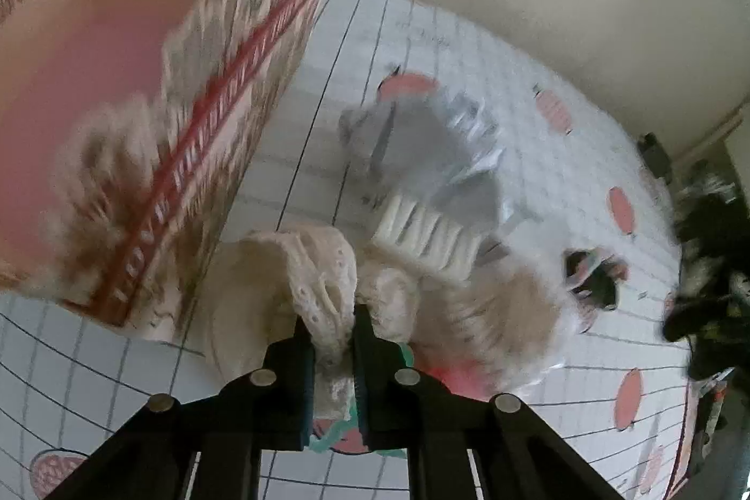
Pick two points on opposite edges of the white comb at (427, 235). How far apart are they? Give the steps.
Physical size ≈ 3.2 cm
Opposite edges: (410, 268), (440, 212)
Size in pixels = √((440 - 410)² + (268 - 212)²) = 64 px
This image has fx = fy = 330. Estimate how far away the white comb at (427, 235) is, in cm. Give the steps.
Distance = focal length · physical size / size in pixels = 330 · 3.2 / 64 = 16.5 cm
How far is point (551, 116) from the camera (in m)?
0.30
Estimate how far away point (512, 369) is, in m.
0.13
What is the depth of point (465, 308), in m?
0.15
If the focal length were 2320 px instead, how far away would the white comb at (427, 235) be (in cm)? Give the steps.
Distance = focal length · physical size / size in pixels = 2320 · 3.2 / 64 = 116.0 cm
